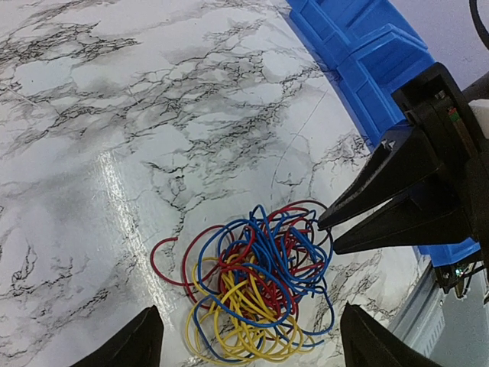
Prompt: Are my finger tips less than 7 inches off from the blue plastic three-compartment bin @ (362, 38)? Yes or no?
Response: no

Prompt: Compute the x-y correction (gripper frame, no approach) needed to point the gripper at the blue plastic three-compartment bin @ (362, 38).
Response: 5.7 inches right, 5.9 inches up

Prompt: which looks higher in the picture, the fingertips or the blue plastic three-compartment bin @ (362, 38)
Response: the blue plastic three-compartment bin @ (362, 38)

